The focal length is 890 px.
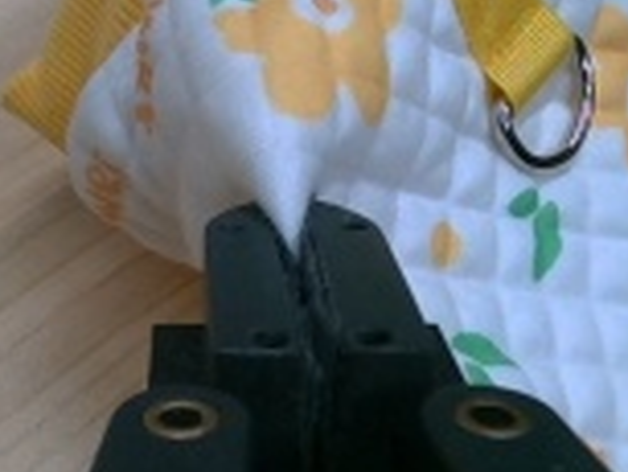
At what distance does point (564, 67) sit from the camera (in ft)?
0.498

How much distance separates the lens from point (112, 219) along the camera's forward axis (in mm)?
152

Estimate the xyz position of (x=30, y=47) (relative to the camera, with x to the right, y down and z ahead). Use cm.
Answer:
(-6.8, -4.5, 20.7)

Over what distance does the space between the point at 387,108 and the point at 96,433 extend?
0.083 m

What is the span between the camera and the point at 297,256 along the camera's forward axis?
3.87 inches

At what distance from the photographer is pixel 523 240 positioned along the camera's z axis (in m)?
0.140

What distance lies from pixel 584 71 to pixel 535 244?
3.4 centimetres

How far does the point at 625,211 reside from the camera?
0.154 metres

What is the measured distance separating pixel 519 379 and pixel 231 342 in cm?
6.3

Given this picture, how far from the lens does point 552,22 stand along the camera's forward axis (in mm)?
145

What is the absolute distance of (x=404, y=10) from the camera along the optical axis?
0.117 meters

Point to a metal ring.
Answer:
(552, 116)

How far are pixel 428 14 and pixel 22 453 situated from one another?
0.100 meters

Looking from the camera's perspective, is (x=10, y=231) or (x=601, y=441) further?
(x=10, y=231)

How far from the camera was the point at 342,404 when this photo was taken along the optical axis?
77 millimetres

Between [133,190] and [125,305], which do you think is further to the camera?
[125,305]

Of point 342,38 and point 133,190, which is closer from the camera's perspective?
point 342,38

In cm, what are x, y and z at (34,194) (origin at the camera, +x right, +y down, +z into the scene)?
(-6.0, -0.9, 18.3)
